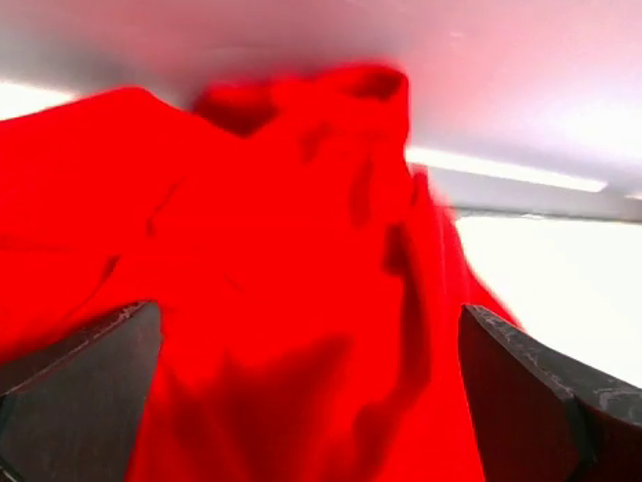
Query: Please tell me the depth of pixel [503, 209] as seen from the camera. Round it. Write numbers in words.
Result: thirty-one centimetres
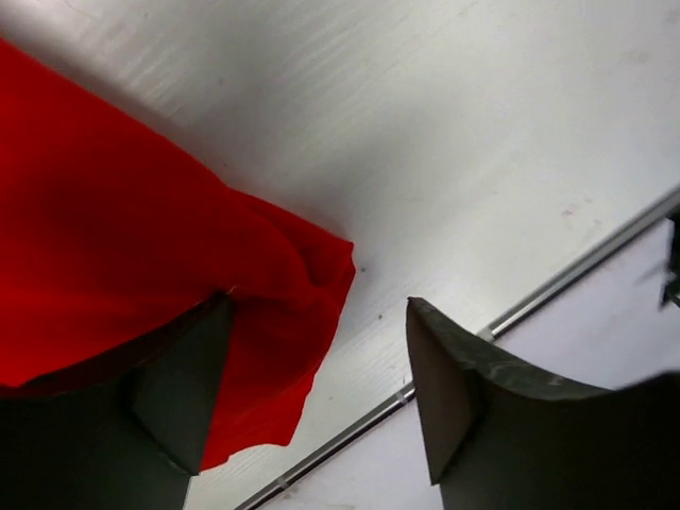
Query: Please tell me the depth of pixel [236, 87] as seen from the camera. Round it. Write numbers in words.
Result: twelve centimetres
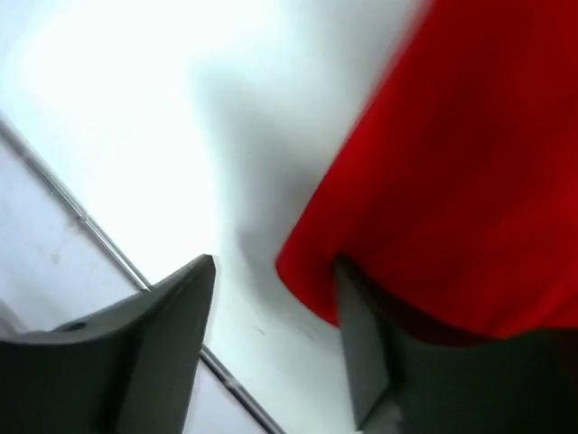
Query: Please tell me the depth of pixel [371, 398] as seen from the camera. Round it. Write numbers in words.
Result: eight centimetres
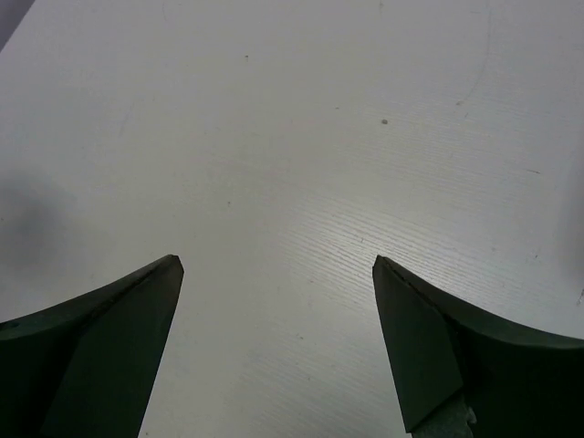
Query: Please tell me the depth of pixel [426, 336] as seen from the camera. Round it. Write numbers in words.
Result: nine centimetres
